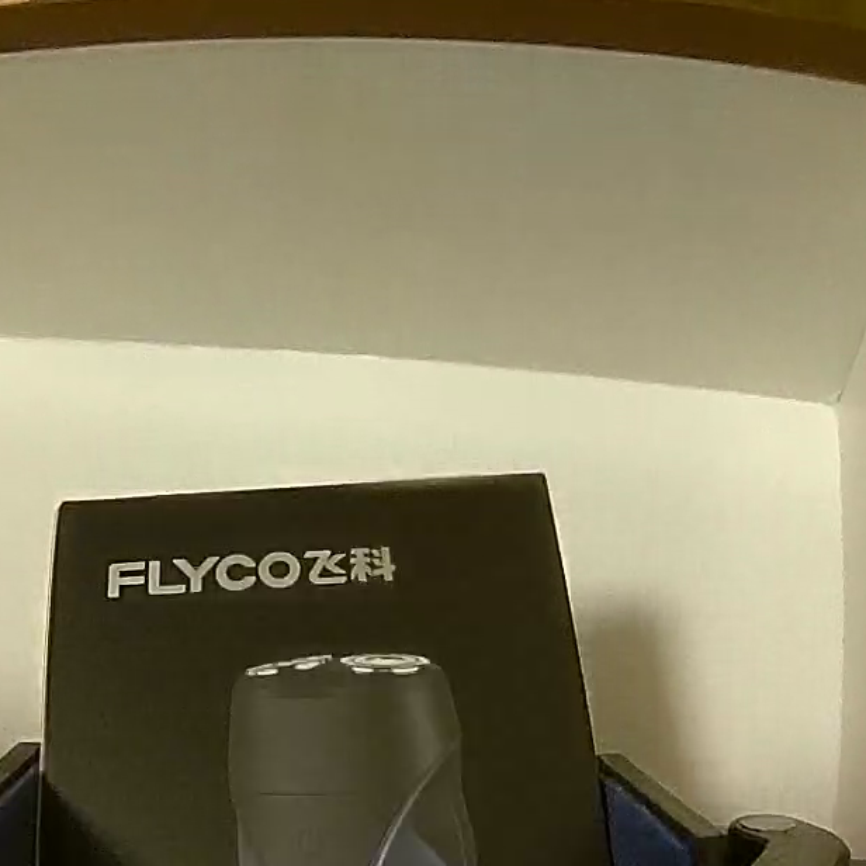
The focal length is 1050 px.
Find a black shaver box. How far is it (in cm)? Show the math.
Position in the image: (326, 810)
Edges: (44, 779), (595, 766)
Size in pixels = √((595 − 44)² + (779 − 766)²) = 551 px
Physical size ≈ 6.7 cm
Distance = focal length × physical size ÷ size in pixels = 1050 × 6.7 ÷ 551 = 12.8 cm
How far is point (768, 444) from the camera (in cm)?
24.9
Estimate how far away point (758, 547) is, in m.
0.236
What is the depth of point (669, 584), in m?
0.236
